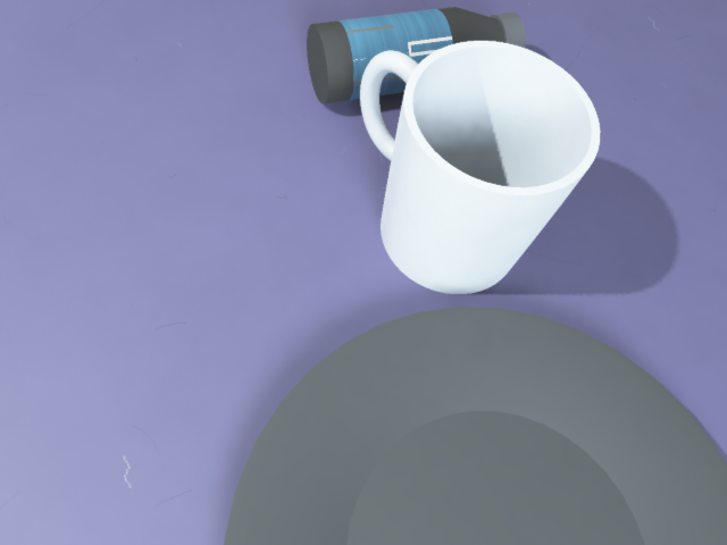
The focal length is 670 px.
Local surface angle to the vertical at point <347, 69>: 33°
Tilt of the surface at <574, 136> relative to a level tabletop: 88°
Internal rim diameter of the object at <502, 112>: 3 inches
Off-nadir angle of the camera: 30°
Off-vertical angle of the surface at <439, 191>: 2°
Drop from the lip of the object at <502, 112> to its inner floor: 4 inches
